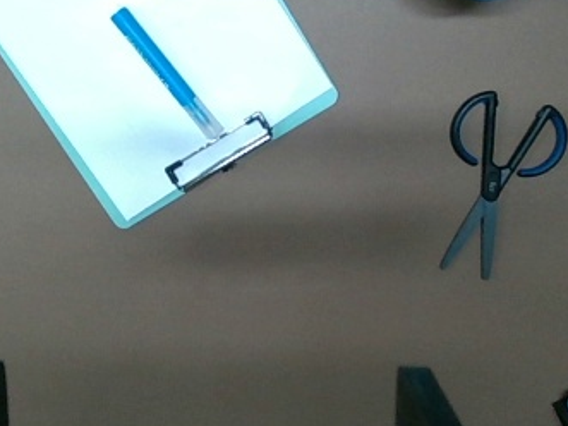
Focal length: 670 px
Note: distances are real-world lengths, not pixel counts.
Input: How far off is the spot at pixel column 184, row 344 from the spot at pixel column 366, row 404? A rough figure will do. Tell me briefly.
Output: ~176 millimetres
Input: i need the depth for the spot at pixel column 342, row 280
A rough figure will do. Tell me briefly.
Output: The depth is 598 millimetres.
Input: What distance is there between the spot at pixel column 129, row 349 and the spot at pixel column 507, row 54? A rough figure will do. Tell me briefly.
Output: The distance is about 417 millimetres.
Input: From the viewpoint of this shot, is the spot at pixel column 366, row 404 under 1000 millimetres away? Return a boolean.
Output: True
